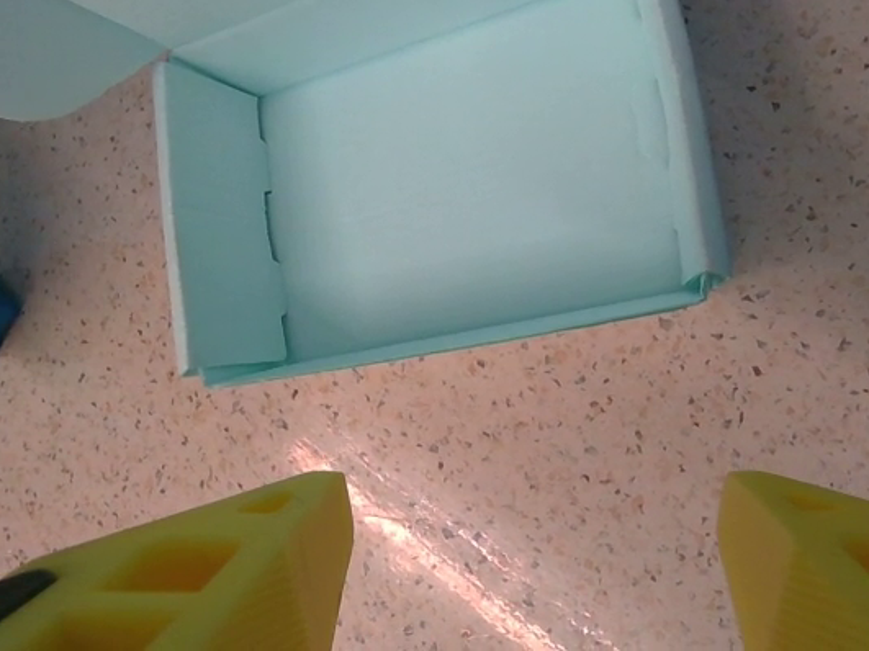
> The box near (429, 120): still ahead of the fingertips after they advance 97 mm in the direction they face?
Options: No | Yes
Yes
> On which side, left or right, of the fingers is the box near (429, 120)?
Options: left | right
left
